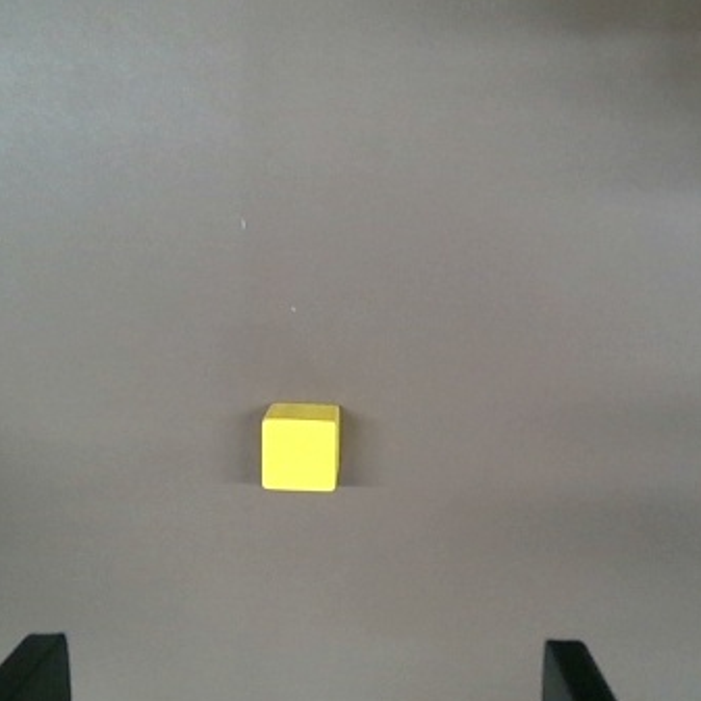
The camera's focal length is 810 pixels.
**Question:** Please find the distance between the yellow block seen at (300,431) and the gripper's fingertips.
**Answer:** The straight-line distance between the gripper tips and the yellow block seen at (300,431) is 14.7 inches.

